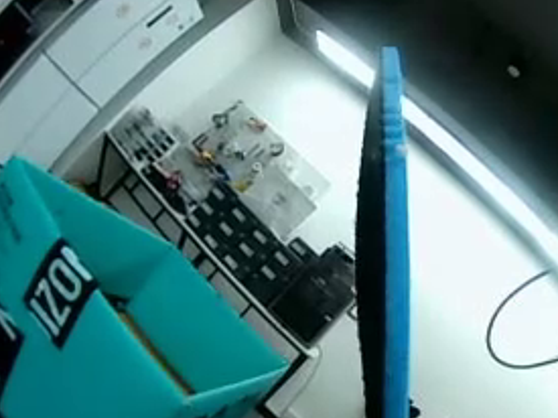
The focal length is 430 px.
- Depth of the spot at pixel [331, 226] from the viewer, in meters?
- Somewhere near 3.198 m.
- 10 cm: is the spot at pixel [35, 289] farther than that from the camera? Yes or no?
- Yes.
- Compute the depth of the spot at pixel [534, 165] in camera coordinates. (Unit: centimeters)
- Its depth is about 282.2 cm.
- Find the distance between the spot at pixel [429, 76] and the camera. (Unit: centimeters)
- About 320.3 cm.
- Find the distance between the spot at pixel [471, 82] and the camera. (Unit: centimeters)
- It's roughly 314.1 cm from the lens.
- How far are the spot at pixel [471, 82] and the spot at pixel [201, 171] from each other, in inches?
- 91.1 in or so.
